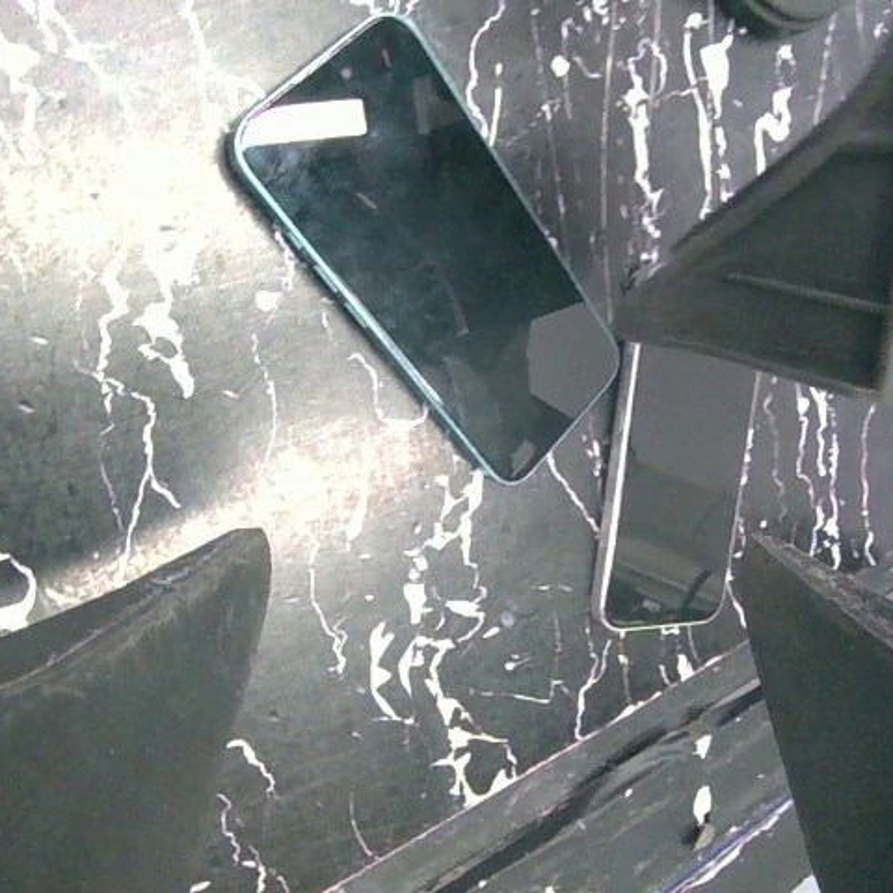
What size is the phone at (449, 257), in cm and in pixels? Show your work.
Actual span ≈ 15.0 cm
Edge pixels: (301, 72), (579, 419)
Span in pixels = √((579 − 301)² + (419 − 72)²) = 445 px
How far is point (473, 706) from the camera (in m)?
0.299
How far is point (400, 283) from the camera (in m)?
0.258
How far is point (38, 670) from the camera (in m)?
0.081
